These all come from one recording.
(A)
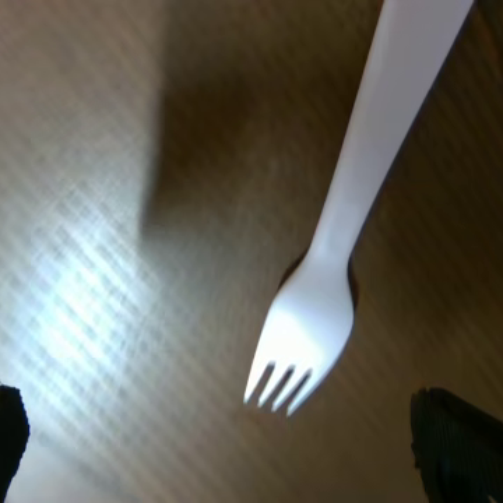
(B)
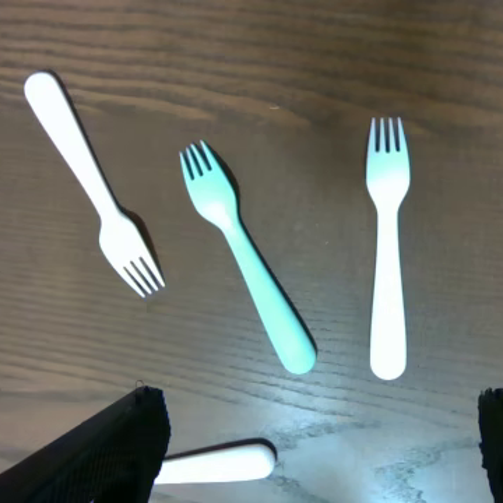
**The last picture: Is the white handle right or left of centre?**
left

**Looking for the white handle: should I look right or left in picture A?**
right

